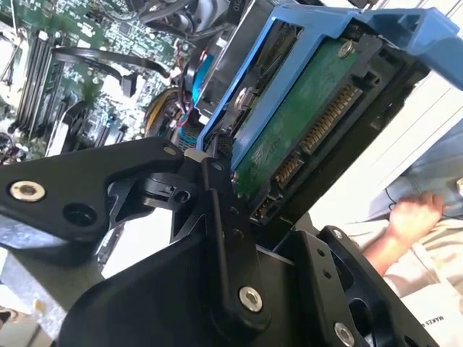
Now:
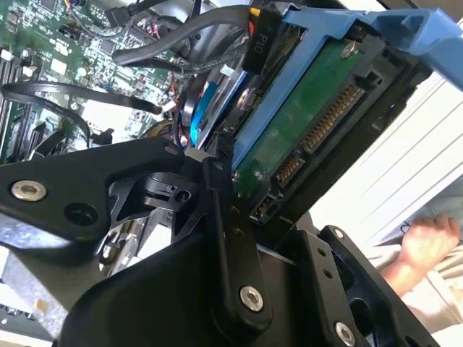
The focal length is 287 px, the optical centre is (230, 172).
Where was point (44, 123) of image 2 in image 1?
[69, 96]
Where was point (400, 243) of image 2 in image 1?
[387, 218]
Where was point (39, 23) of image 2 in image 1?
[69, 9]
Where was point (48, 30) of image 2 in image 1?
[77, 15]
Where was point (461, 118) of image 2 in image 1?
[428, 92]
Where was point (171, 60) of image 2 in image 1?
[177, 40]
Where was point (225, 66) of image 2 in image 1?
[220, 39]
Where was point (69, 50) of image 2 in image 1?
[92, 32]
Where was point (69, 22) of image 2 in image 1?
[94, 8]
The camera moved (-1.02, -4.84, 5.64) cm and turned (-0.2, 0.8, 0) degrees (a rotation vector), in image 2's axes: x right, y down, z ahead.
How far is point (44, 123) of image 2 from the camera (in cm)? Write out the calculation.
Same point in image 1: (69, 96)
Lens distortion: small
Without the rotation = (69, 96) rotated by (0.2, -0.8, 0) degrees = (64, 94)
Shift in y = 94 - 123 = -29 px
Pixels from centre = 94 - 172 = -78 px
Depth = (focal length * move down - pixels from centre * move ahead) / shift = (287 * (-4.84) - (-78) * 5.64) / (-29) = (-1389.08 - (-439.92)) / (-29) = -949.16 / (-29) = 32.7 cm
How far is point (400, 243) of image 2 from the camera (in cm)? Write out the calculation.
Same point in image 1: (387, 218)
Lens distortion: small
Without the rotation = (387, 218) rotated by (0.2, -0.8, 0) degrees = (382, 217)
Shift in y = 217 - 243 = -26 px
Pixels from centre = 217 - 172 = 45 px
Depth = (focal length * move down - pixels from centre * move ahead) / shift = (287 * (-4.84) - 45 * 5.64) / (-26) = (-1389.08 - 253.8) / (-26) = -1642.88 / (-26) = 63.2 cm
